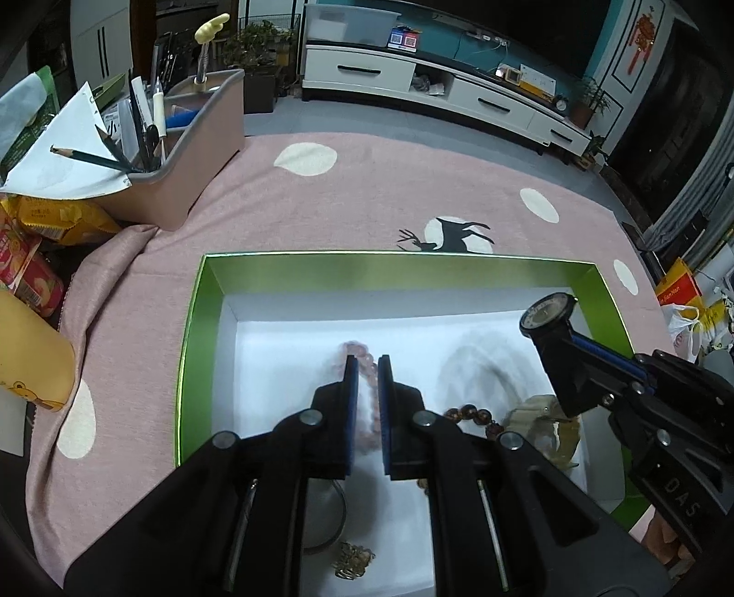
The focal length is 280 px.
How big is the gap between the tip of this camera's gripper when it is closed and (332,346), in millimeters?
56

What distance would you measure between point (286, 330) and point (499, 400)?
0.523 ft

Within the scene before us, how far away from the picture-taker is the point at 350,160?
0.984ft

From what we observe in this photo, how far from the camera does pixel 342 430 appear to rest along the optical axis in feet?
0.252

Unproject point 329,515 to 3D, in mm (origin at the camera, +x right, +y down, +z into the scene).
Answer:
(-21, 129, 123)

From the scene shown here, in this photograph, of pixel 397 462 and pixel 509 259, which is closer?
pixel 397 462

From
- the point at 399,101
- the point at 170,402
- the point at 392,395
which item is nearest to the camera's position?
the point at 392,395

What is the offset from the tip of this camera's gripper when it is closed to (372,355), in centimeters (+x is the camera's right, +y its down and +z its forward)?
(0.4, 0.8, 5.2)

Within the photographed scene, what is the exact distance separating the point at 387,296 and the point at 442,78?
175.9 centimetres

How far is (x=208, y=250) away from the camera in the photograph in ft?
0.680

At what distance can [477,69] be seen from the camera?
1.298 m

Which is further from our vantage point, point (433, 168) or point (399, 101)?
point (399, 101)

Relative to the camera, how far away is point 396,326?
0.197 m

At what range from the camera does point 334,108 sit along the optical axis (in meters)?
1.348

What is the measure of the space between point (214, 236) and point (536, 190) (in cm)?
43.7

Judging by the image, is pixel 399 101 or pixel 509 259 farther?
pixel 399 101

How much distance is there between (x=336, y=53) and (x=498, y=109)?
1020mm

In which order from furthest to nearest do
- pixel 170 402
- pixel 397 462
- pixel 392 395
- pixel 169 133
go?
1. pixel 169 133
2. pixel 170 402
3. pixel 392 395
4. pixel 397 462

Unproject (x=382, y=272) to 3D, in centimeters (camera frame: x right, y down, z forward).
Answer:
(0.8, -1.0, 15.1)

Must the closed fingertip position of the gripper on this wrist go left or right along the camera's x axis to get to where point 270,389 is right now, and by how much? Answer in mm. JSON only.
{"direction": "left", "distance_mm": 59}

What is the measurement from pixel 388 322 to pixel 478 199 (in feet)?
0.686

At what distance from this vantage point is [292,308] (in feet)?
0.557

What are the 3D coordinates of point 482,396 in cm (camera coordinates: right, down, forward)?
(8.2, 7.5, 17.9)

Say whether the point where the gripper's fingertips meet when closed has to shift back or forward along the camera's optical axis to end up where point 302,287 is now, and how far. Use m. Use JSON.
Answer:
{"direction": "forward", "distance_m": 0.023}

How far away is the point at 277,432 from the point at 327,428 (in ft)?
0.049

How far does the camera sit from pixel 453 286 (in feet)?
0.567

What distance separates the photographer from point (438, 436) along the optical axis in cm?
6.9
